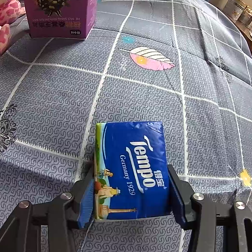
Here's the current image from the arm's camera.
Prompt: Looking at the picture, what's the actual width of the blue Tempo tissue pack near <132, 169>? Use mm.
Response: ~51 mm.

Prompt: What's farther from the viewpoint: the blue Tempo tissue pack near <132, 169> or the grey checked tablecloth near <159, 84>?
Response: The grey checked tablecloth.

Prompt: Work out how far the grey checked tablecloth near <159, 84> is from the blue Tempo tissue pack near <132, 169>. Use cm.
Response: ~12.5 cm.

